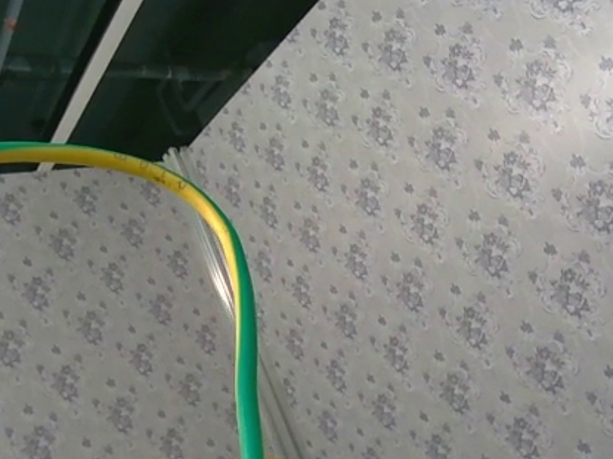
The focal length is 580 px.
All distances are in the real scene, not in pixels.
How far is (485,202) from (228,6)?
3069 mm

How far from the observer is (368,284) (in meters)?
0.756

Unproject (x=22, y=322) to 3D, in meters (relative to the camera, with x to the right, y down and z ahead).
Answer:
(-0.374, 0.122, 0.720)

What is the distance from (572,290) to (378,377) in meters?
0.277

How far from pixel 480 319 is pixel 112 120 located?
3.435 meters

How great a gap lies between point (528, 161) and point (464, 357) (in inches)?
9.05

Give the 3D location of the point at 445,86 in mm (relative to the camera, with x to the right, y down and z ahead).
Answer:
(148, -153, 652)

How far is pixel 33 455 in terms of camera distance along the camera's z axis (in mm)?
658

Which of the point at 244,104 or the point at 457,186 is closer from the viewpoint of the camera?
the point at 457,186

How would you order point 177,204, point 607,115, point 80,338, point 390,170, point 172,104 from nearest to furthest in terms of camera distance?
1. point 607,115
2. point 390,170
3. point 80,338
4. point 177,204
5. point 172,104

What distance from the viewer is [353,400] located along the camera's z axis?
799 millimetres

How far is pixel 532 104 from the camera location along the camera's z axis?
59.1cm

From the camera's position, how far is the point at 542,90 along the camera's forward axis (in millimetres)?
583

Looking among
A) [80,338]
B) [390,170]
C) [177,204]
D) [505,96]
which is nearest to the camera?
[505,96]

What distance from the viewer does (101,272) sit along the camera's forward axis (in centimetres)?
82.2

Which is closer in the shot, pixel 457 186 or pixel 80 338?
pixel 457 186

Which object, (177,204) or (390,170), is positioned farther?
(177,204)

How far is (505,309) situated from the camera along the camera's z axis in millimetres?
632

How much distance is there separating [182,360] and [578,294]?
0.538 metres

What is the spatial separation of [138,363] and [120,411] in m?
0.073

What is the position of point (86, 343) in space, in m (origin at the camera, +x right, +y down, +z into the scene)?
(-0.304, 0.157, 0.764)

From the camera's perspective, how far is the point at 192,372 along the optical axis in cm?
84.7

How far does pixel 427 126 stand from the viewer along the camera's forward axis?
67.3 cm
